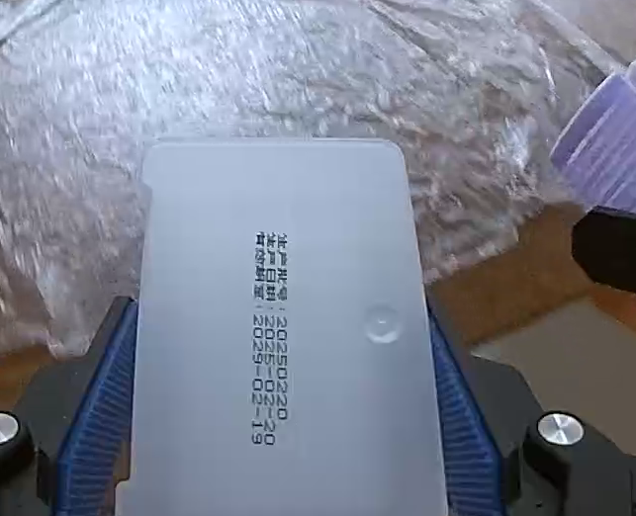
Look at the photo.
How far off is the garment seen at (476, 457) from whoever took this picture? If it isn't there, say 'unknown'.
unknown
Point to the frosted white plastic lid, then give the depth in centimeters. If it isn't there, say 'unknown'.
(285, 346), 10.2 centimeters
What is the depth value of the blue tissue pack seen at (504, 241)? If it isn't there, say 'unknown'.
unknown
